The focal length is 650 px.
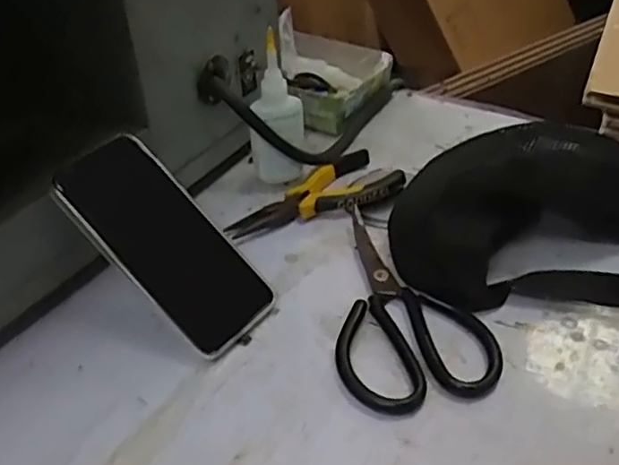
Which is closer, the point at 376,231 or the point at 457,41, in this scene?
the point at 376,231

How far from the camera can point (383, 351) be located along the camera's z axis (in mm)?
435

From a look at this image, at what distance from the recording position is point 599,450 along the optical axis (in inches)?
14.54

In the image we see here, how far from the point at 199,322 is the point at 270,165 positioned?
7.76 inches

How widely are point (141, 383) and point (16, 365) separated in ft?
0.29

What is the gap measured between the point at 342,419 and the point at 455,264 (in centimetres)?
13.7

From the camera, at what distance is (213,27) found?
1.787ft

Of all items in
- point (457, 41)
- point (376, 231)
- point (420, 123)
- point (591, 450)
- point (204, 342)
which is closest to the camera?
point (591, 450)

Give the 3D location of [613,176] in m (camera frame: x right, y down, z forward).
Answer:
(0.225, -0.041, 0.486)

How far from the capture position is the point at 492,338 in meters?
0.43

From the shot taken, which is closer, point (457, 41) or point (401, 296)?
point (401, 296)

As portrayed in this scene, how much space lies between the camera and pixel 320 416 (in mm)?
395

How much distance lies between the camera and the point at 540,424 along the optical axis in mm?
384

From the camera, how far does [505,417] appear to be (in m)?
0.39

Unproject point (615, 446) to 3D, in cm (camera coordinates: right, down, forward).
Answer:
(17.6, 12.3, 36.9)

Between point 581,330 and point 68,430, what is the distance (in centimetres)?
34.2

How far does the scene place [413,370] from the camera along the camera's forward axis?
41.5 cm

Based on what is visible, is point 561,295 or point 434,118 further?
point 434,118

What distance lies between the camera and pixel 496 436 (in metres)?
0.38

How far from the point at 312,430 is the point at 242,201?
24.5 centimetres

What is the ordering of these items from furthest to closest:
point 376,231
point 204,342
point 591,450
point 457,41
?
point 457,41, point 376,231, point 204,342, point 591,450

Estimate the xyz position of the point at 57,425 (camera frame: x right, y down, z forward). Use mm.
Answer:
(-154, 118, 394)

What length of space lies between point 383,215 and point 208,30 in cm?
20.7
